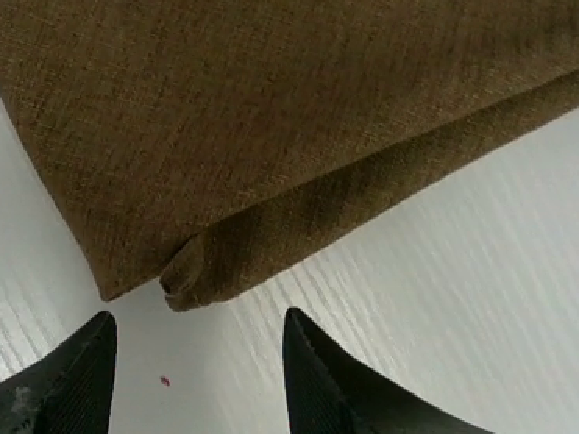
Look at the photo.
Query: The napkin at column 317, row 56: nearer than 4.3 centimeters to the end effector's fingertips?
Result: no
